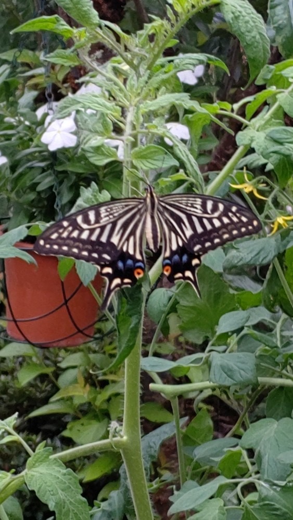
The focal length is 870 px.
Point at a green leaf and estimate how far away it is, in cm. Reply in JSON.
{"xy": [129, 324], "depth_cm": 32.7}
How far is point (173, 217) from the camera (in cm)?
37.6
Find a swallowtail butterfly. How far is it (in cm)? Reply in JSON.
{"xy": [153, 223], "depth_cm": 36.4}
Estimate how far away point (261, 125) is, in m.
0.362
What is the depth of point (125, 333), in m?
0.328
